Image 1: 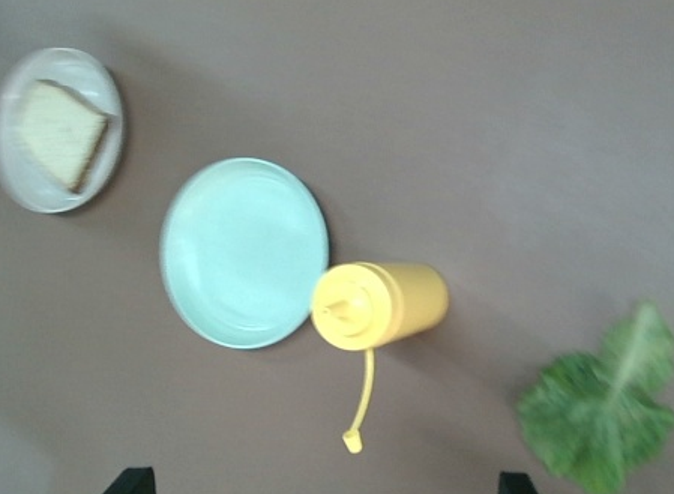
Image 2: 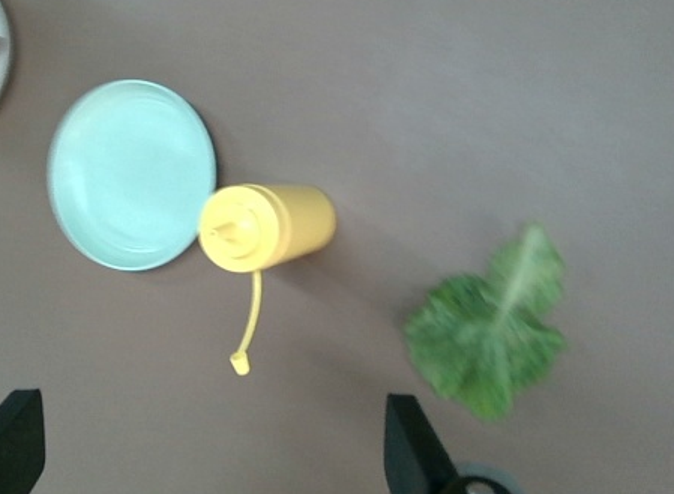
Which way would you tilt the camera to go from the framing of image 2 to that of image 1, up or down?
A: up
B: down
A
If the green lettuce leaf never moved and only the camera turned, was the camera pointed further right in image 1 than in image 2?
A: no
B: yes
A
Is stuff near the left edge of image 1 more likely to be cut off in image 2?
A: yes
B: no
A
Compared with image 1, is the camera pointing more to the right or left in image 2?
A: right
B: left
A
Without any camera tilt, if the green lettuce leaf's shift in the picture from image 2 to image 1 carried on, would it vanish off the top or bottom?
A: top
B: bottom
B
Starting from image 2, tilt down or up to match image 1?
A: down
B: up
B
